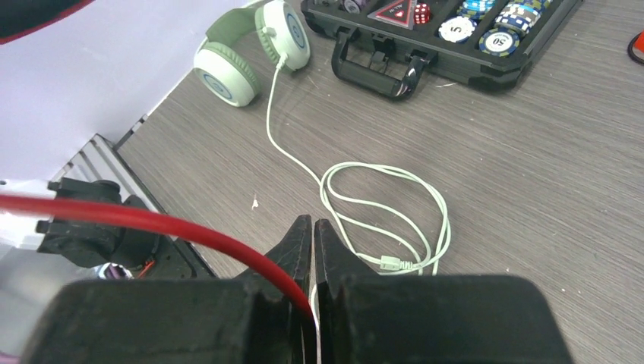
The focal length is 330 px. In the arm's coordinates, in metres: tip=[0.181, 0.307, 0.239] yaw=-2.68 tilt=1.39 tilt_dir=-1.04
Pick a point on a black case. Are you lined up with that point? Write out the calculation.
Black case: at (415, 47)
Spot straight below the gripper: (391, 302)
Gap right in the picture ≈ 0.071 m
Gap up in the picture ≈ 0.283 m
Picture right, in the arm's axes = (cos(yaw), sin(yaw)) = (cos(-2.68), sin(-2.68)) = (-0.895, -0.445)
Picture up, in the arm's axes = (-sin(yaw), cos(yaw)) = (0.445, -0.895)
Move = gap right × picture right + gap up × picture up = 0.071 × (-0.895, -0.445) + 0.283 × (0.445, -0.895) = (0.062, -0.285) m
Goal = tip + move = (0.181, 0.307) + (0.062, -0.285) = (0.243, 0.022) m
Length of the move = √(0.062² + (-0.285)²) = 0.292 m
Lined up (within 0.02 m)? 0.292 ≥ 0.02, so no
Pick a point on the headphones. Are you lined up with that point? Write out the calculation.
Headphones: at (224, 71)
Spot straight below the gripper: (391, 302)
Gap right in the picture ≈ -0.180 m
Gap up in the picture ≈ 0.299 m
Picture right, in the arm's axes = (cos(yaw), sin(yaw)) = (cos(-2.68), sin(-2.68)) = (-0.895, -0.445)
Picture up, in the arm's axes = (-sin(yaw), cos(yaw)) = (0.445, -0.895)
Move = gap right × picture right + gap up × picture up = -0.180 × (-0.895, -0.445) + 0.299 × (0.445, -0.895) = (0.294, -0.188) m
Goal = tip + move = (0.181, 0.307) + (0.294, -0.188) = (0.475, 0.119) m
Length of the move = √(0.294² + (-0.188)²) = 0.349 m
Lined up (within 0.02 m)? 0.349 ≥ 0.02, so no
